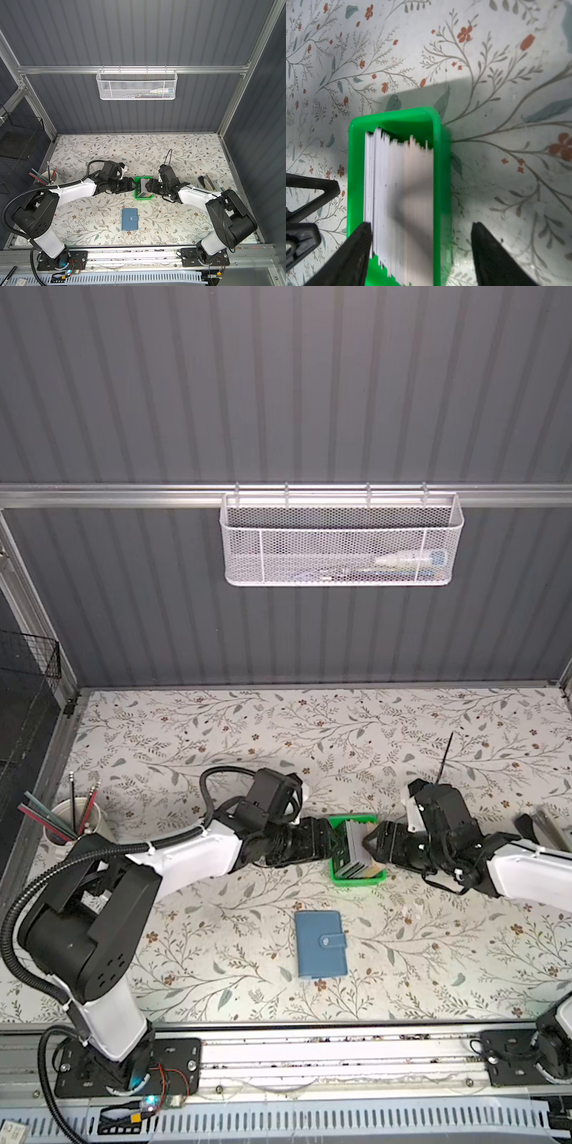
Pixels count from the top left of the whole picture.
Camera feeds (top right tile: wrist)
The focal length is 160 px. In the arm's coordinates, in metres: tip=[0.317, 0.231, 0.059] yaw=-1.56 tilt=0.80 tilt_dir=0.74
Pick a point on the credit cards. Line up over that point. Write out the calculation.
Credit cards: at (399, 185)
Spot straight below the gripper: (420, 231)
Gap right in the picture: about -0.016 m
Gap up in the picture: about 0.023 m
Picture right, in the arm's axes = (cos(yaw), sin(yaw)) = (cos(-1.56), sin(-1.56)) = (0.011, -1.000)
Picture up, in the arm's axes = (-sin(yaw), cos(yaw)) = (1.000, 0.011)
Move = gap right * picture right + gap up * picture up = -0.016 * (0.011, -1.000) + 0.023 * (1.000, 0.011) = (0.023, 0.016) m
Goal = tip + move = (0.317, 0.231) + (0.023, 0.016) = (0.340, 0.247) m
Distance to move = sqrt(0.023^2 + 0.016^2) = 0.028 m
Lined up before moving (within 0.02 m)? 0.028 >= 0.02, so no
